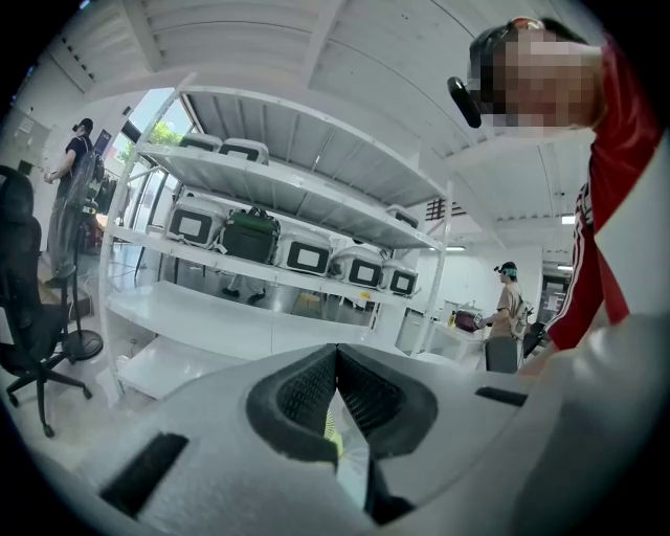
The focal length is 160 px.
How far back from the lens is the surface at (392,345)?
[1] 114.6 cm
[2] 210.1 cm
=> [1]
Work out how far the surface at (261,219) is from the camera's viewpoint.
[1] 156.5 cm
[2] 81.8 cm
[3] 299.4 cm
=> [2]
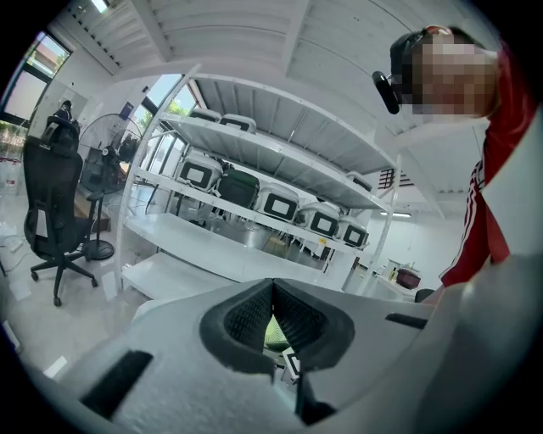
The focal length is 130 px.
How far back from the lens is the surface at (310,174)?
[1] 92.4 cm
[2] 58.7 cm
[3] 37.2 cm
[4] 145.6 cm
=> [1]
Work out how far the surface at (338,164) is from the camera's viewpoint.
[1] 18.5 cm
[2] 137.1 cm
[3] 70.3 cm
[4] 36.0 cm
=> [2]
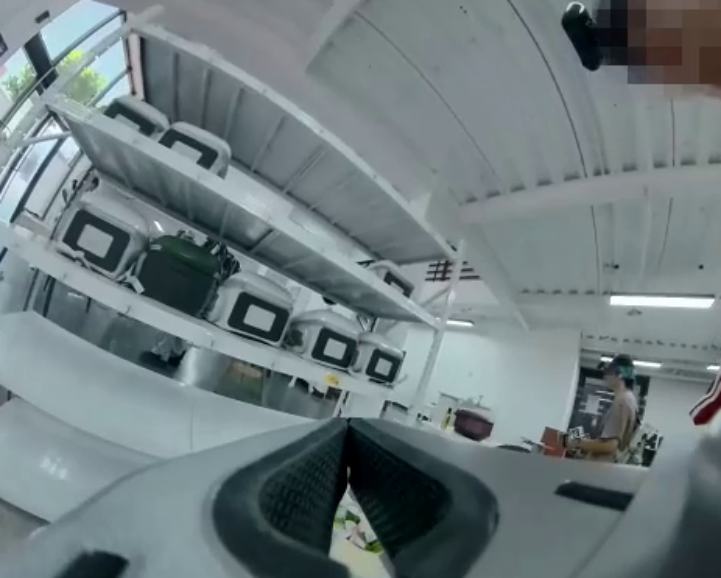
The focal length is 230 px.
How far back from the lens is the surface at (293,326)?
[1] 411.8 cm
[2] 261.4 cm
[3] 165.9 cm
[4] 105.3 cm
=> [4]
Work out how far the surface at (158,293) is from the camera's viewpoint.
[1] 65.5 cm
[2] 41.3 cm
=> [1]
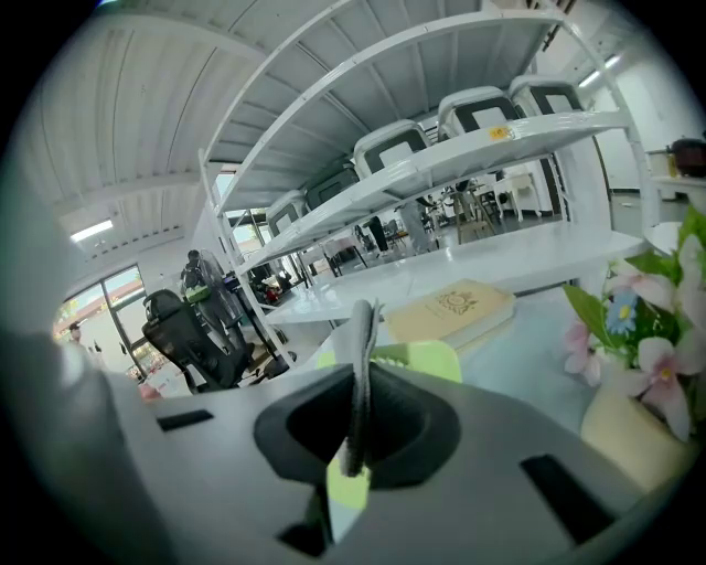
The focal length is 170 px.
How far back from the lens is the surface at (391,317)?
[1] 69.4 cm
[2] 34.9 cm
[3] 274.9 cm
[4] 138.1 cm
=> [2]
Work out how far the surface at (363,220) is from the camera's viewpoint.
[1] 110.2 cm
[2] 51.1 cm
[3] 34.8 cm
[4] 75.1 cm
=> [1]
